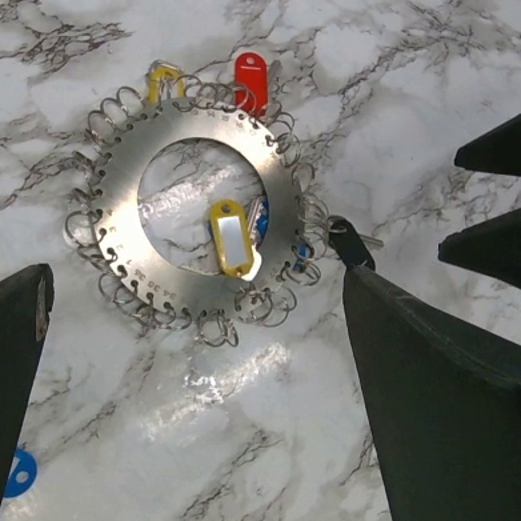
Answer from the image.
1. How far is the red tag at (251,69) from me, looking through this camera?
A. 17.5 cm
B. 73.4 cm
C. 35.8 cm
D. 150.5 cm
C.
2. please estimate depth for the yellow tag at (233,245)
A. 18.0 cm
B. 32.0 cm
B.
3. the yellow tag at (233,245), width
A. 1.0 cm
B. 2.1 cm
B.
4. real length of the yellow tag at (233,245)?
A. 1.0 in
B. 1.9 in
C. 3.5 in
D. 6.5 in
B.
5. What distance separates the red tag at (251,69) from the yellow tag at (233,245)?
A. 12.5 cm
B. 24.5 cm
A.
